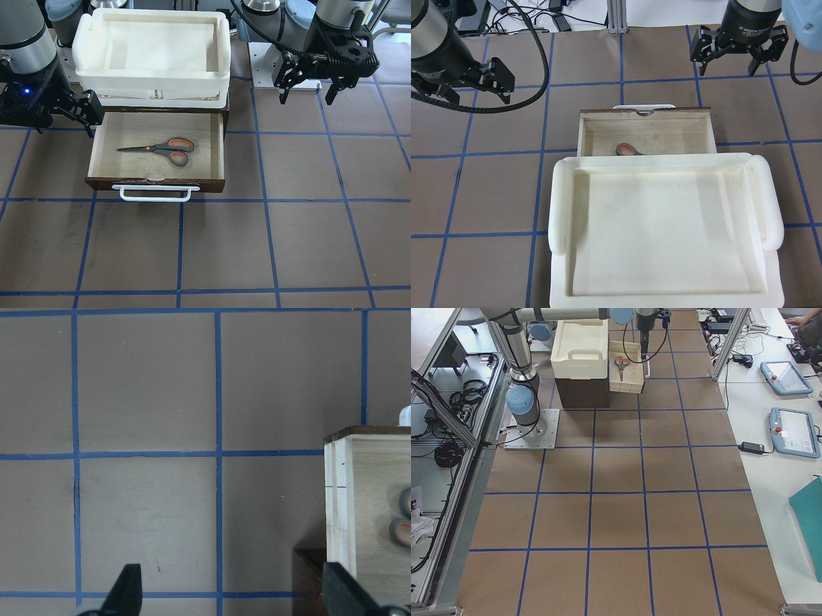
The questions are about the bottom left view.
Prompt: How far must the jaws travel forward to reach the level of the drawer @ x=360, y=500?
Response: Something like 22.0 cm.

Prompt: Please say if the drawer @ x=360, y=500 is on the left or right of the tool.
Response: Right, no doubt.

